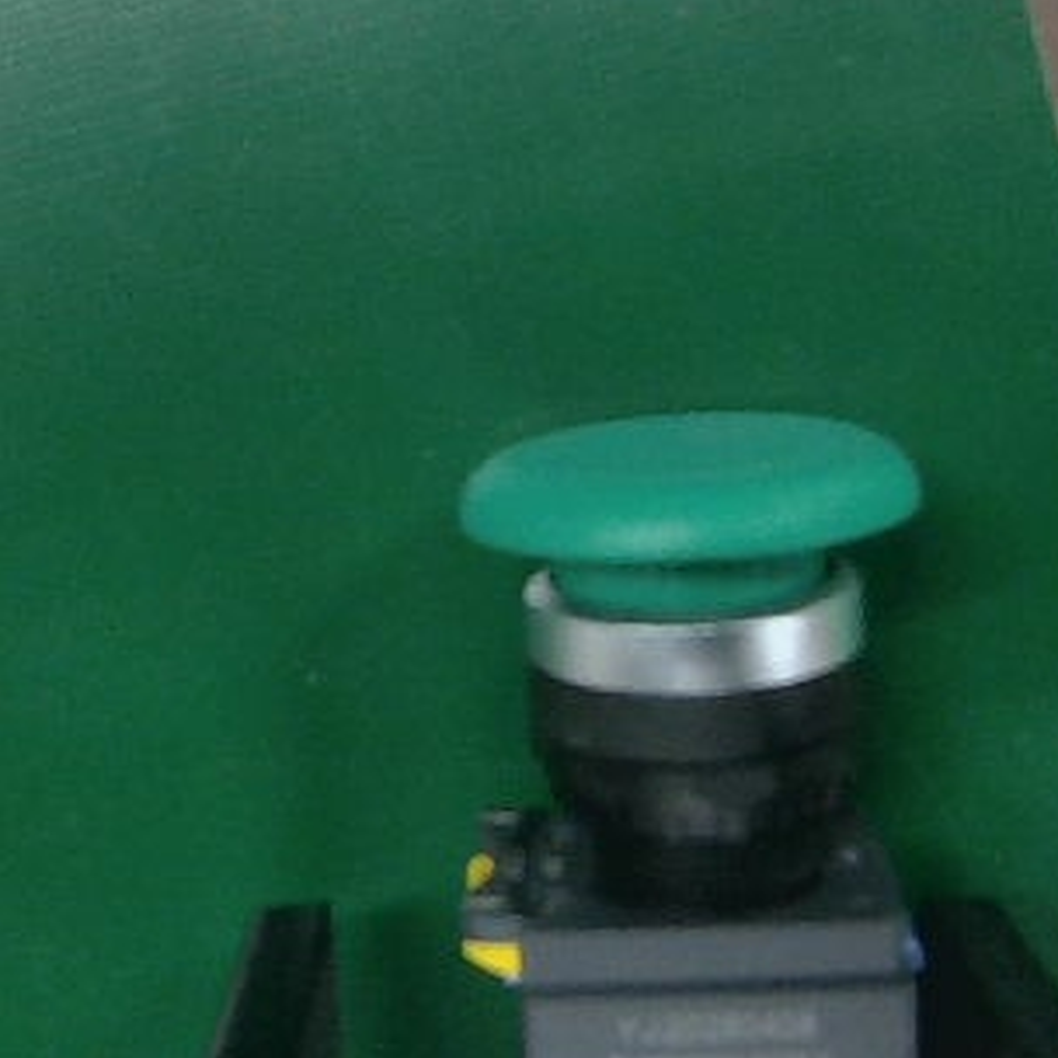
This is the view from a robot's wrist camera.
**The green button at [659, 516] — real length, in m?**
Estimated 0.040 meters.

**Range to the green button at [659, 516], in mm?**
The camera is 134 millimeters from the green button at [659, 516].

